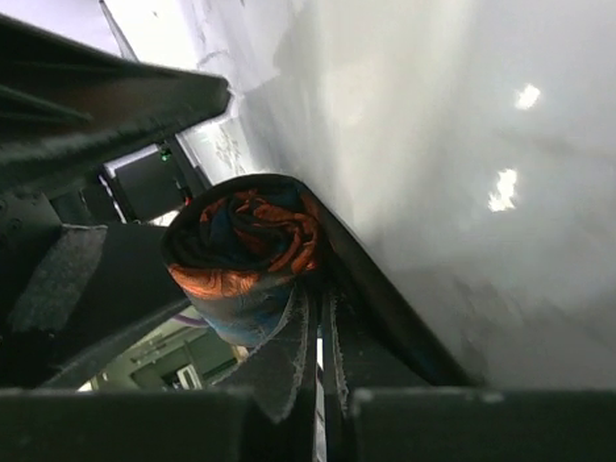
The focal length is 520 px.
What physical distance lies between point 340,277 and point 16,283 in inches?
4.51

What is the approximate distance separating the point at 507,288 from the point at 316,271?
7.3 cm

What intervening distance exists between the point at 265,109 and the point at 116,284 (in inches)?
3.27

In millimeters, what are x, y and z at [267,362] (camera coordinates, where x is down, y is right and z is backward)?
(23, -7, -89)

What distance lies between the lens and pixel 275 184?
154mm

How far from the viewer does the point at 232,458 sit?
33mm

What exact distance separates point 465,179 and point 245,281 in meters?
0.080

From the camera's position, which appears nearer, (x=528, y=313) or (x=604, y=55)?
(x=604, y=55)

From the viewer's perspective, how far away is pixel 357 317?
119 millimetres

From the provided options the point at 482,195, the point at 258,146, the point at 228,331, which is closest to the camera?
the point at 482,195

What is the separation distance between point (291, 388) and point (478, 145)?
0.043m

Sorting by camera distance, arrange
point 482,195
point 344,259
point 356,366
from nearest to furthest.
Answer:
point 482,195 → point 356,366 → point 344,259

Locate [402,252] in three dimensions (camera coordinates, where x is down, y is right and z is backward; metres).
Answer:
(0.004, 0.018, -0.100)

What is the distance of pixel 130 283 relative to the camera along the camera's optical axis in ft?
0.595

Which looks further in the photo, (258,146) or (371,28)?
(258,146)

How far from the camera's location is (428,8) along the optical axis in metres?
0.057

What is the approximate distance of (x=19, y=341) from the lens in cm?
16.5

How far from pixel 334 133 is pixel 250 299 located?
0.182ft

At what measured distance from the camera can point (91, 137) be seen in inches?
4.84

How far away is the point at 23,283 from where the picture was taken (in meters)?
0.178

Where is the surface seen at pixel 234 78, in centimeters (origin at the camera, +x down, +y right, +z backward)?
(-4.9, -2.3, -16.4)

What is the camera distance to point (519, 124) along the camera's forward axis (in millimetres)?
52

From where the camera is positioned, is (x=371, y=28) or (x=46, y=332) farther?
(x=46, y=332)
